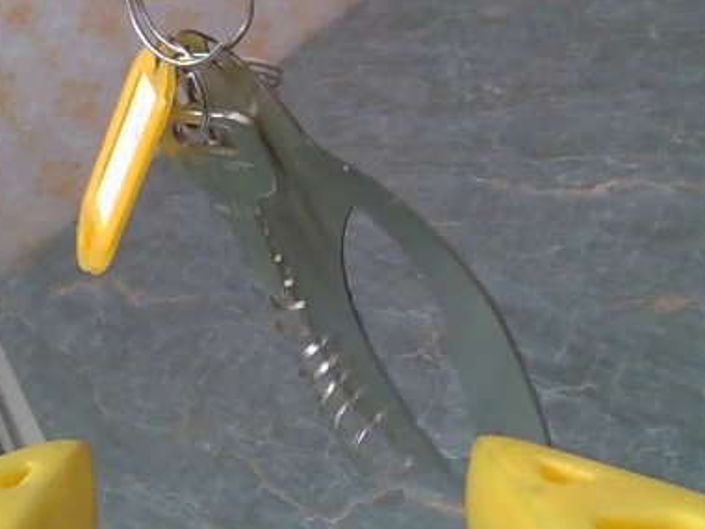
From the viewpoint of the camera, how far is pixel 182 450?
1.662 feet

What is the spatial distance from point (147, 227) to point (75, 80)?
0.187 meters

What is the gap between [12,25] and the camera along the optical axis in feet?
2.219

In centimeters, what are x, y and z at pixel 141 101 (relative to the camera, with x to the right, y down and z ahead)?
(-3.8, -2.9, 12.5)

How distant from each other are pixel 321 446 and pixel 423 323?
10.8 cm

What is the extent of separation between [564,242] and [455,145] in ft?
0.502

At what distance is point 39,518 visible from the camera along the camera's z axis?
7.5 cm

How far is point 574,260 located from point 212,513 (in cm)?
28.7

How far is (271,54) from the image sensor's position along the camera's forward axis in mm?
878

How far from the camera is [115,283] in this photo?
2.179ft

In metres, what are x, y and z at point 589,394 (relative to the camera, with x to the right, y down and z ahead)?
(0.133, 0.073, 0.435)

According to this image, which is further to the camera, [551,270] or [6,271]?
[6,271]

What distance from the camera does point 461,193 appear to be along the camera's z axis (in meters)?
0.584

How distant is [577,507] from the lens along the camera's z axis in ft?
0.250

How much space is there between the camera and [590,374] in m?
0.444

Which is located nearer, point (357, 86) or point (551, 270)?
point (551, 270)

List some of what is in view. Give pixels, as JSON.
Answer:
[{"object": "small silver split ring", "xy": [167, 39]}]

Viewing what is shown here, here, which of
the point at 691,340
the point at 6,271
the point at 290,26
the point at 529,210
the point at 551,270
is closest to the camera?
the point at 691,340
